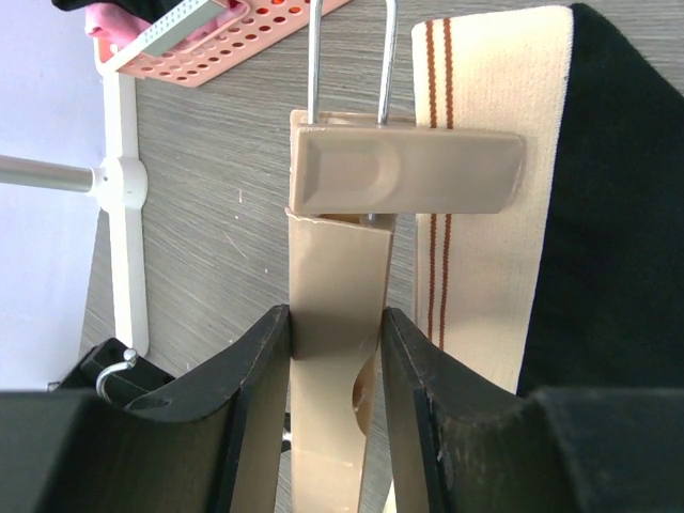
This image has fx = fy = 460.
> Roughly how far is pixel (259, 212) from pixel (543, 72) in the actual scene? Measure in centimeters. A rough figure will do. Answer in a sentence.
distance from pixel (259, 212) to pixel (543, 72) is roughly 27 centimeters
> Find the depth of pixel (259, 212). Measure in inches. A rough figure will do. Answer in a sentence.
Relative to the camera, pixel (259, 212) sits at a depth of 14 inches.
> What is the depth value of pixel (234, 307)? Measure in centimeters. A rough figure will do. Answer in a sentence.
In camera coordinates, pixel (234, 307) has a depth of 38 centimeters.
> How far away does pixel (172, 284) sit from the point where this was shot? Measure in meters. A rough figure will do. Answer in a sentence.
Along the camera's viewing axis, pixel (172, 284) is 0.44 meters out.
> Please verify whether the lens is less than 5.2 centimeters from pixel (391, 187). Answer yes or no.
No
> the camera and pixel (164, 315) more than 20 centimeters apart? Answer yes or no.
Yes
